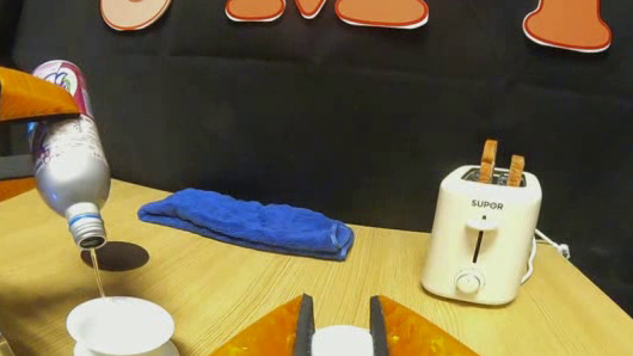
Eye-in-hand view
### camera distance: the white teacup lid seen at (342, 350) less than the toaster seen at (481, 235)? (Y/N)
Y.

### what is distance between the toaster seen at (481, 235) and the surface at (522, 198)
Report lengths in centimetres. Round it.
6

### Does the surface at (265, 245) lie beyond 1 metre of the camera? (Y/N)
N.

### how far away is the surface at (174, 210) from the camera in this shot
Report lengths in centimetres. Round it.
61

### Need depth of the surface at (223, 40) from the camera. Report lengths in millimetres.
658

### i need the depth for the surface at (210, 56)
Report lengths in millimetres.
676

